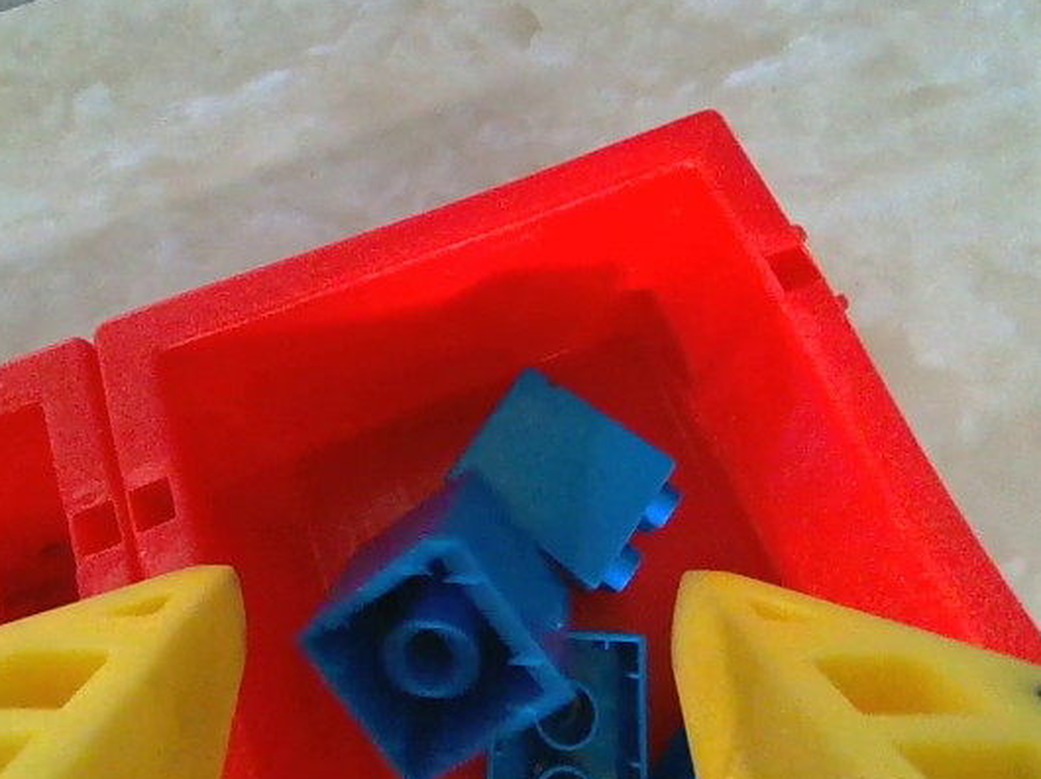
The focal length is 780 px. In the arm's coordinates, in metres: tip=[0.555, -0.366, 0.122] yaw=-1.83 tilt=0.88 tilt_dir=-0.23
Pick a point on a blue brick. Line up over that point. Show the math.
Blue brick: pixel (427, 654)
Spot straight below the gripper: (467, 625)
Error right in the picture: about -0.007 m
Error up in the picture: about -0.004 m
Picture right, in the arm's axes = (cos(yaw), sin(yaw)) = (cos(-1.83), sin(-1.83)) = (-0.256, -0.967)
Picture up, in the arm's axes = (-sin(yaw), cos(yaw)) = (0.967, -0.256)
Move = error right * picture right + error up * picture up = -0.007 * (-0.256, -0.967) + (-0.004) * (0.967, -0.256) = (-0.002, 0.008) m
Target = tip + move = (0.555, -0.366) + (-0.002, 0.008) = (0.553, -0.358) m
Distance to move = sqrt((-0.002)^2 + 0.008^2) = 0.008 m
Lined up to begin with (within 0.02 m)? 0.008 < 0.02, so yes
